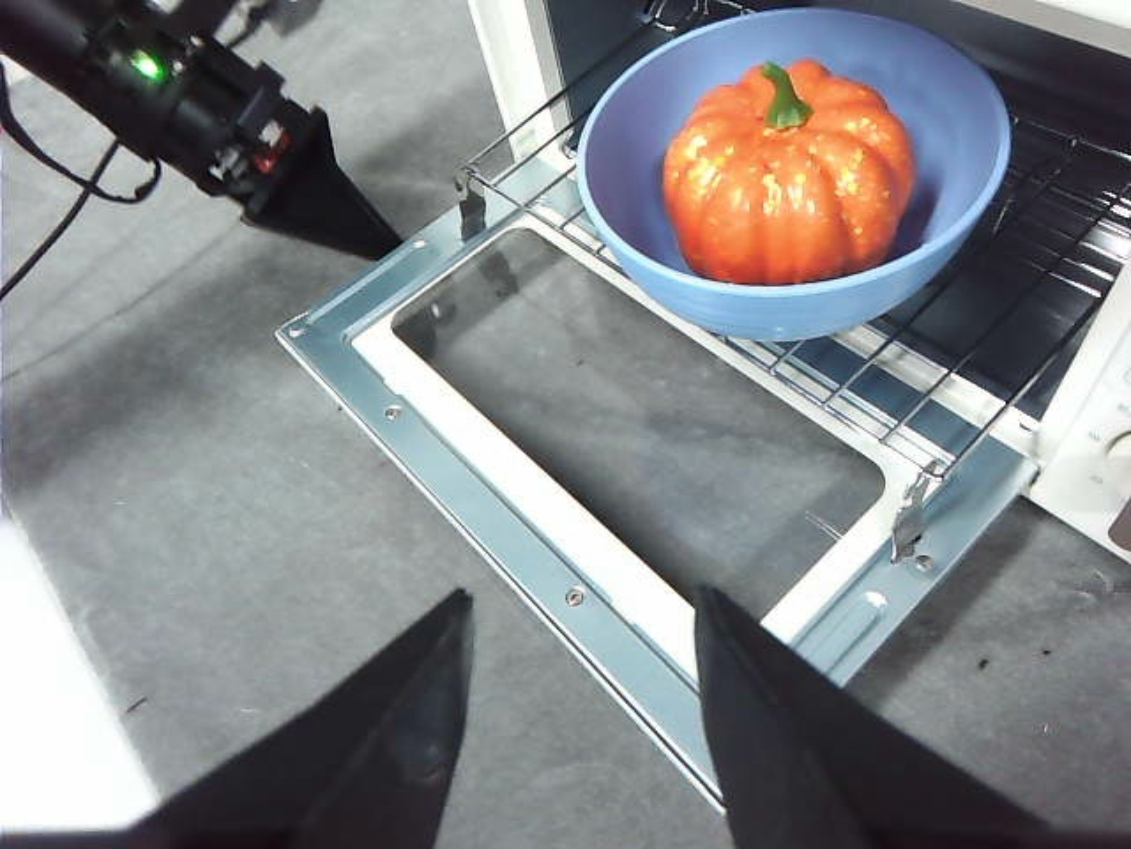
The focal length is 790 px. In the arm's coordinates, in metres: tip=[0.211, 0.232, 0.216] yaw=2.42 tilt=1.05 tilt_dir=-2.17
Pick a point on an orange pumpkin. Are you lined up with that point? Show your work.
Orange pumpkin: pixel (787, 168)
Where the gripper would land, going straight down: below the image
Gap right in the image ~ 0.055 m
Gap up in the image ~ 0.160 m
Image right, in the arm's axes = (cos(yaw), sin(yaw)) = (cos(2.42), sin(2.42)) = (-0.751, 0.661)
Image up, in the arm's axes = (-sin(yaw), cos(yaw)) = (-0.661, -0.751)
Move = gap right * image right + gap up * image up = 0.055 * (-0.751, 0.661) + 0.160 * (-0.661, -0.751) = (-0.147, -0.084) m
Target = tip + move = (0.211, 0.232) + (-0.147, -0.084) = (0.064, 0.148) m
Distance to move = sqrt((-0.147)**2 + (-0.084)**2) = 0.169 m
Lined up (within 0.02 m)? 0.169 >= 0.02, so no
